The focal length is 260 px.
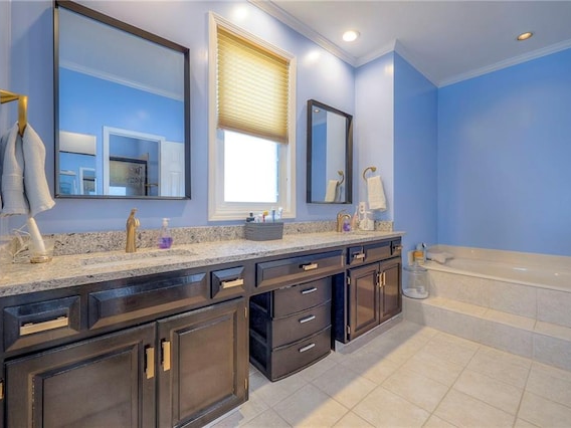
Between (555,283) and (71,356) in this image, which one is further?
(555,283)

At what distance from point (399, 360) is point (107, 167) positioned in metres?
2.29

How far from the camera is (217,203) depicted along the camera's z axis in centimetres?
183

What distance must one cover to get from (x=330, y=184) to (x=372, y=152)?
0.60m

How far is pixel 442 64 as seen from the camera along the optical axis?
2.95 m

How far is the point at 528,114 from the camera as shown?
2777 millimetres

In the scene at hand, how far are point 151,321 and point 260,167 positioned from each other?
1.40 m

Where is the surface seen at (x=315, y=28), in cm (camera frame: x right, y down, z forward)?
(27, -166, 231)

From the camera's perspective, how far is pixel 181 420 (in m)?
1.13

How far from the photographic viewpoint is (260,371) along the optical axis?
5.54ft

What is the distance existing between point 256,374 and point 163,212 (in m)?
1.20

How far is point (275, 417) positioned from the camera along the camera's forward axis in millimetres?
1376

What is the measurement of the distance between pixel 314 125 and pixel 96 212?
1.83m

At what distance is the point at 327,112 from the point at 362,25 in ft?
2.49

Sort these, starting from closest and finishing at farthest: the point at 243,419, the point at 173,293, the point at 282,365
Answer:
1. the point at 173,293
2. the point at 243,419
3. the point at 282,365

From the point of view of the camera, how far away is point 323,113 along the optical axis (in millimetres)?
2498

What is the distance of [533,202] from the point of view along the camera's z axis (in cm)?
276

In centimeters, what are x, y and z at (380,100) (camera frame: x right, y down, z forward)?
(97, -116, 265)

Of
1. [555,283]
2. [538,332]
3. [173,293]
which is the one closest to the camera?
[173,293]

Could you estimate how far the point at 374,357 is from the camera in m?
1.95

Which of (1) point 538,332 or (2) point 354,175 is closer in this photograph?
(1) point 538,332

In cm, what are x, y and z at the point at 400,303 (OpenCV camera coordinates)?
(110, 86, 247)

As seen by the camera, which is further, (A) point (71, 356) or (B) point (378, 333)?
(B) point (378, 333)
